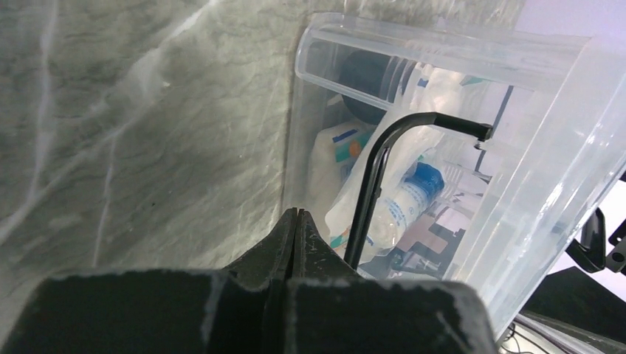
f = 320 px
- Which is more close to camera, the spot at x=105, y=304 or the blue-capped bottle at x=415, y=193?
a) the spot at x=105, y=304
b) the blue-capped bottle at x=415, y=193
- a
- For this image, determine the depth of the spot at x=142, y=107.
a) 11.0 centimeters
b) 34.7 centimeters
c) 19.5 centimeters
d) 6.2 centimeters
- a
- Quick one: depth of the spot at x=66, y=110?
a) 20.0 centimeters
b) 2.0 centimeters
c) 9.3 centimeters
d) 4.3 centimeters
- c
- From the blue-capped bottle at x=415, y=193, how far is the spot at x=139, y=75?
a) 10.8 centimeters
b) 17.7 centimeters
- b
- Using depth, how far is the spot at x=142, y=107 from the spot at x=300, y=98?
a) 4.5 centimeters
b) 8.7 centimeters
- b
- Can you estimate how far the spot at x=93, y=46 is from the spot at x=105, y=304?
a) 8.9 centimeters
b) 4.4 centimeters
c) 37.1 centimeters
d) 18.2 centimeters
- a
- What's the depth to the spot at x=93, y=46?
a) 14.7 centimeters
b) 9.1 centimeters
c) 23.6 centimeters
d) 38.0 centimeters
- b
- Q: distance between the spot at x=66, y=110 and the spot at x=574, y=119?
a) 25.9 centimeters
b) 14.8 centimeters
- b
